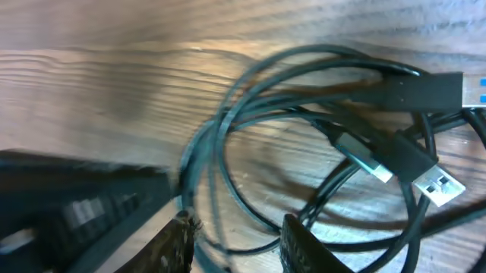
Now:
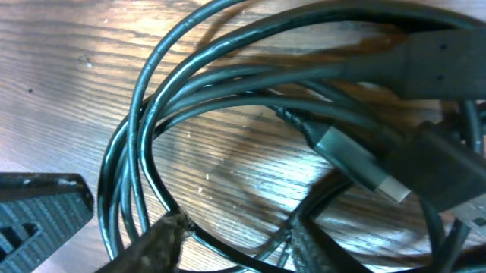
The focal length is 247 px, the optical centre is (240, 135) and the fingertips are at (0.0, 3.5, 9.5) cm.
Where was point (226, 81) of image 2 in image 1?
[275, 102]
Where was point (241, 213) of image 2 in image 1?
[274, 197]
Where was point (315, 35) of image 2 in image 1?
[324, 77]
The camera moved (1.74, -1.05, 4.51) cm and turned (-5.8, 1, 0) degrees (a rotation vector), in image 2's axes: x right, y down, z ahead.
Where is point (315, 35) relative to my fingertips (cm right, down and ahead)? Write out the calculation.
Match in image 1: (324, 77)
Lens distortion: small, but the parallax is too slight for a reliable depth
Estimated depth ≈ 7.6 cm
Right of the camera = (x - centre x) * depth / focal length = (315 - 240) * 7.6 / 247 = 2.3 cm
Down from the camera = (y - centre y) * depth / focal length = (35 - 135) * 7.6 / 247 = -3.1 cm
From the fingertips = (right, down, depth) - fingertips = (2.3, -3.1, 7.6) - (0.0, 3.5, 9.5) = (2.3, -6.6, -1.9) cm
Between the fingers? no
